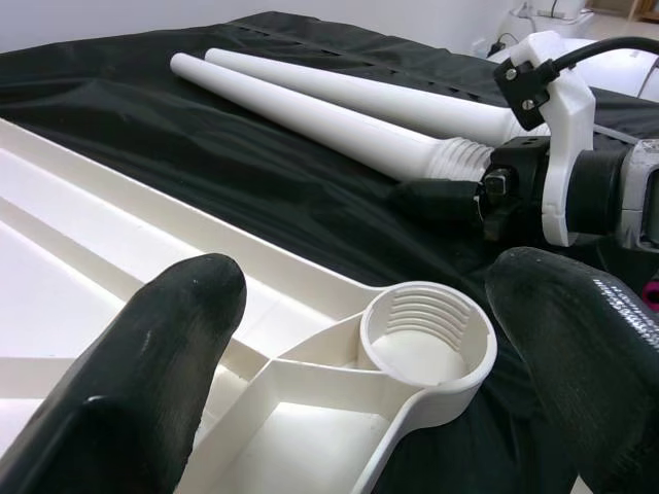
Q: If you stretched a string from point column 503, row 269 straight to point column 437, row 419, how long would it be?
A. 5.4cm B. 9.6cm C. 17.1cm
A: B
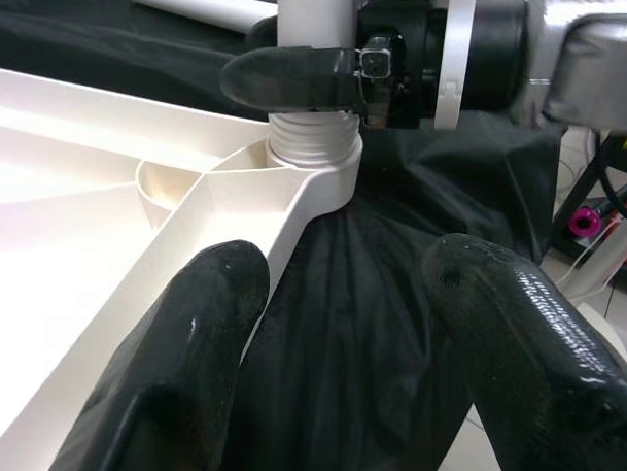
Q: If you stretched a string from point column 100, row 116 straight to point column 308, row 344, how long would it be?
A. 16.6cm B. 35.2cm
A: A
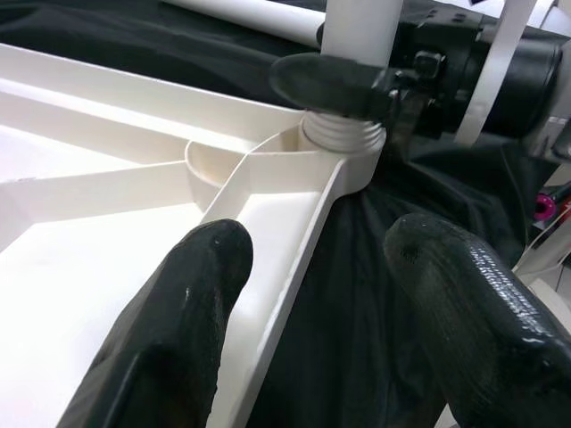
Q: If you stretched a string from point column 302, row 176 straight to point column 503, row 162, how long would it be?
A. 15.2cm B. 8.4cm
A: A
